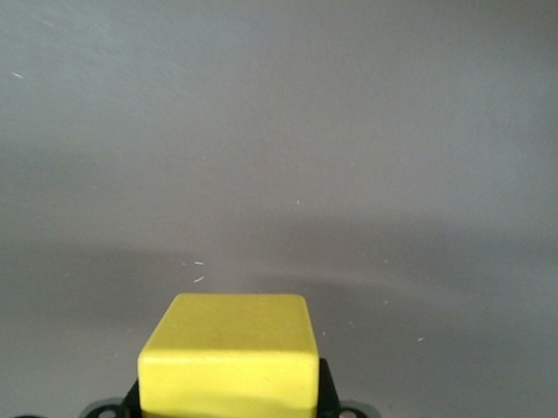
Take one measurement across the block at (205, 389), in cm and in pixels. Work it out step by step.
Physical span ≈ 5.1 cm
Edge pixels: (140, 389), (317, 389)
Span in pixels = 317 - 140 = 177 px
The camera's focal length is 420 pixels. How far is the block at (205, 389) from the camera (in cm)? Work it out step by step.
Depth = focal length * physical span / span in pixels = 420 * 5.1 / 177 = 12.1 cm
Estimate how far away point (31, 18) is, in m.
0.231
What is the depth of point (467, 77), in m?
0.236
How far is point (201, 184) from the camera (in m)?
0.250
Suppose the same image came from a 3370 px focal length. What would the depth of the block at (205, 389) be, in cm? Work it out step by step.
Depth = focal length * physical span / span in pixels = 3370 * 5.1 / 177 = 97.1 cm
